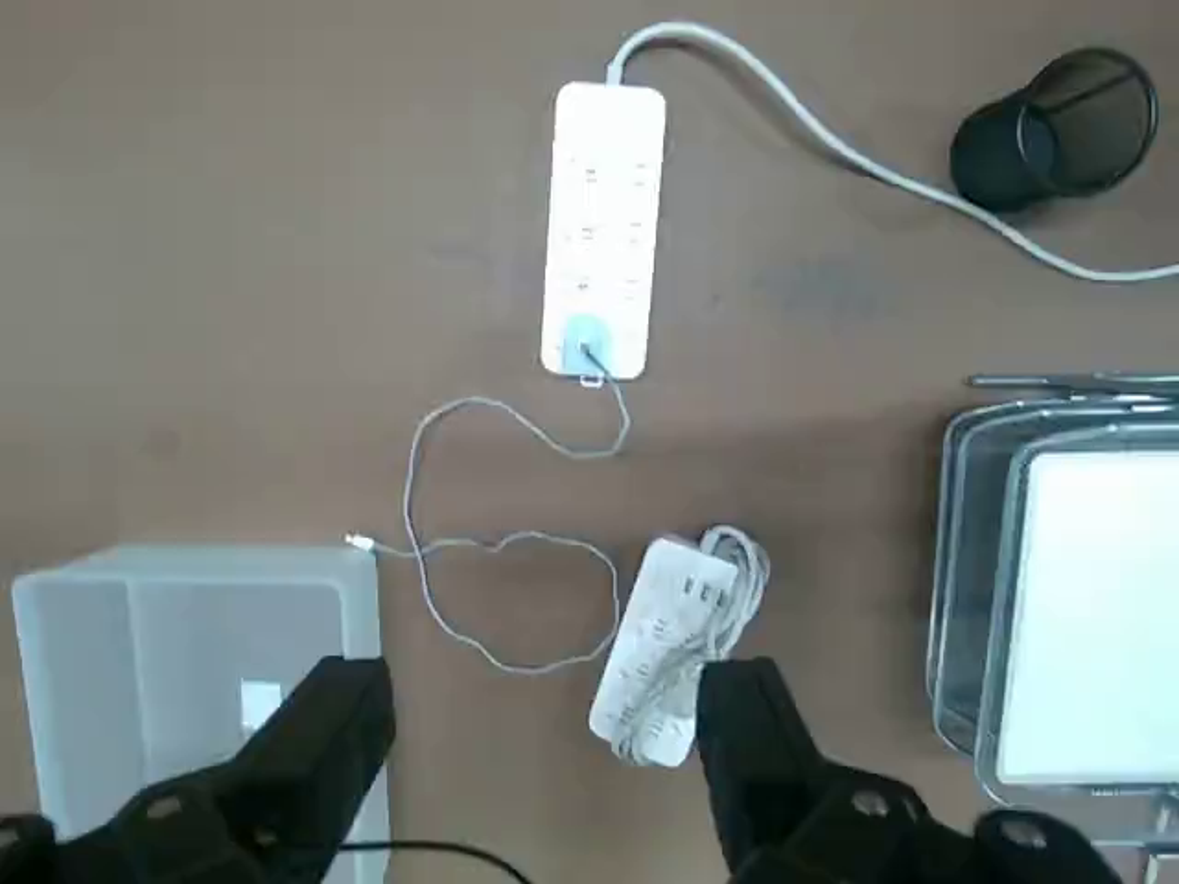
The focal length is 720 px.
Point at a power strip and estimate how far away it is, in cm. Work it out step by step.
Location: (608, 129)
Endpoints: (593, 376), (611, 87)
Apparent span = sqrt((611 - 593)**2 + (376 - 87)**2) = 290 px
Physical span ~ 21.1 cm
Distance = focal length * physical span / apparent span = 720 * 21.1 / 290 = 52.4 cm
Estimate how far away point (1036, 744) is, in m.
0.454
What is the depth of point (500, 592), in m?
0.610
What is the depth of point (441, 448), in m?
0.587
